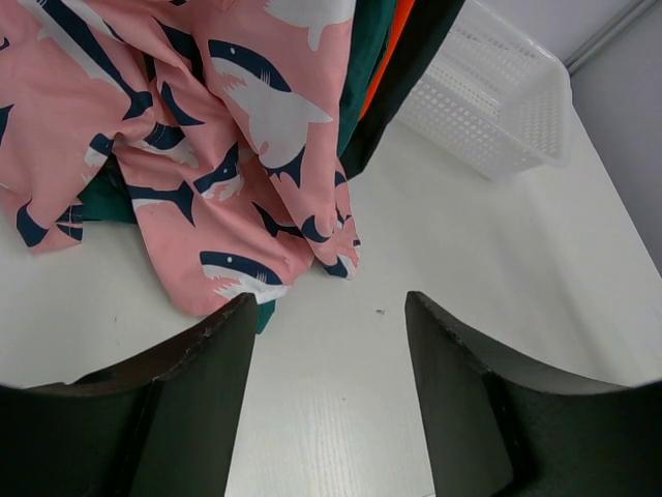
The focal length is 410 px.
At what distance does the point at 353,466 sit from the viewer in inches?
14.60

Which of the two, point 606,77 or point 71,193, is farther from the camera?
point 606,77

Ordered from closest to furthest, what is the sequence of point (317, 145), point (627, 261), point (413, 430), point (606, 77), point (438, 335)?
1. point (438, 335)
2. point (317, 145)
3. point (413, 430)
4. point (627, 261)
5. point (606, 77)

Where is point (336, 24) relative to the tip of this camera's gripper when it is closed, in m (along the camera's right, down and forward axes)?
(0.005, -0.135, 0.058)

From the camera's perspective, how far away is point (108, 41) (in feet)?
0.90

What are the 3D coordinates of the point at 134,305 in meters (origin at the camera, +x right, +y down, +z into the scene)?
(-0.169, 0.047, 0.345)

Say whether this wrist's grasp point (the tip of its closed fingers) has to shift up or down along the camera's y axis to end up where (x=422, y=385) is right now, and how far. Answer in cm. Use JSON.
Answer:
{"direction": "down", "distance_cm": 2.5}

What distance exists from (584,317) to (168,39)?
62.3 cm

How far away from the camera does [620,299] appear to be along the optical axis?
25.05 inches

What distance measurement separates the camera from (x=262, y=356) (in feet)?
1.23

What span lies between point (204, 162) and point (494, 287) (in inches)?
15.80

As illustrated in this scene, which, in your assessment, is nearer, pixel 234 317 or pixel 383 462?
pixel 234 317

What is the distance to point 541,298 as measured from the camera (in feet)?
1.83

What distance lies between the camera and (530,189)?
653 millimetres

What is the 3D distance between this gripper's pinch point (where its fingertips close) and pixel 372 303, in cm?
30.1

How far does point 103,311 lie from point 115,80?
0.603ft

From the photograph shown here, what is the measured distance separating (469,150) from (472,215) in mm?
97

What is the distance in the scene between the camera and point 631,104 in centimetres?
83.0

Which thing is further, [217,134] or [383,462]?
[383,462]

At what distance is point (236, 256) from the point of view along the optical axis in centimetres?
34.5

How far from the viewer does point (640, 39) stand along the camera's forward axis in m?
0.81

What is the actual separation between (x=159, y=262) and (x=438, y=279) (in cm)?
31.8

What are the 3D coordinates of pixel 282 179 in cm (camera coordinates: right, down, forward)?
(-3.5, -5.1, 28.7)

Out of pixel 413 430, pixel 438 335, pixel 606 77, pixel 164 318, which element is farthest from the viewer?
pixel 606 77

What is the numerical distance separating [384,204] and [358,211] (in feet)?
0.14

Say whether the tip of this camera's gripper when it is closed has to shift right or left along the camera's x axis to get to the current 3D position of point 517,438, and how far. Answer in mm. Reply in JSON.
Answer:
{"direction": "right", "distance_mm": 30}

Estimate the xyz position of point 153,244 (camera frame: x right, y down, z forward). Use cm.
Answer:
(-14.7, -0.5, 33.2)
